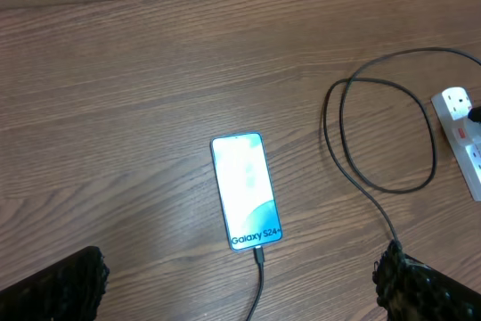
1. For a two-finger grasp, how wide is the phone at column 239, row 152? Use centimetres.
7.5 cm.
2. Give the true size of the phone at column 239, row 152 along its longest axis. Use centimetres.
15.8 cm.
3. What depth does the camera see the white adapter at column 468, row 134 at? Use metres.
0.475 m.
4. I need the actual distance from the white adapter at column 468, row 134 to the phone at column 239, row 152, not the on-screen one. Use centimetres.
38.5 cm.
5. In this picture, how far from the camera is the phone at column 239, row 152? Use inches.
16.3 in.
